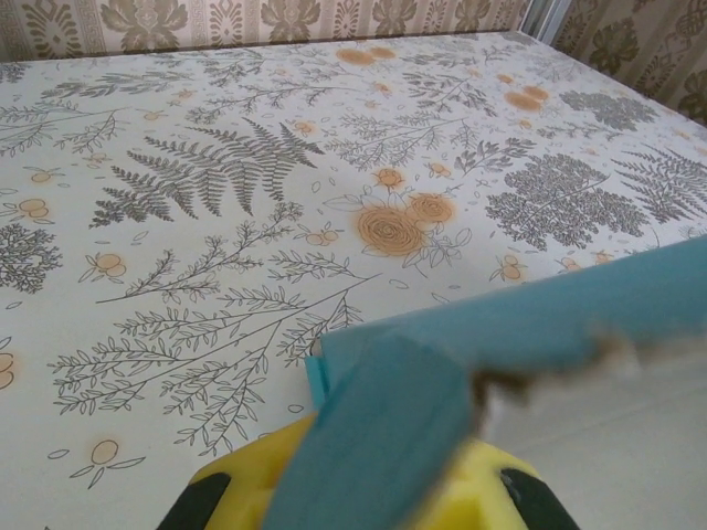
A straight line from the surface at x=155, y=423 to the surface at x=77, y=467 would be 1 in long.
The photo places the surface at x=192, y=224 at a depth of 9 in.
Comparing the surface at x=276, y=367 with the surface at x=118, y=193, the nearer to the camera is the surface at x=276, y=367.
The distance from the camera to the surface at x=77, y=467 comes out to 6 in.
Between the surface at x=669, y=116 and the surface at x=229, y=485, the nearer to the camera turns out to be the surface at x=229, y=485.
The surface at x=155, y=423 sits 6 in from the camera.
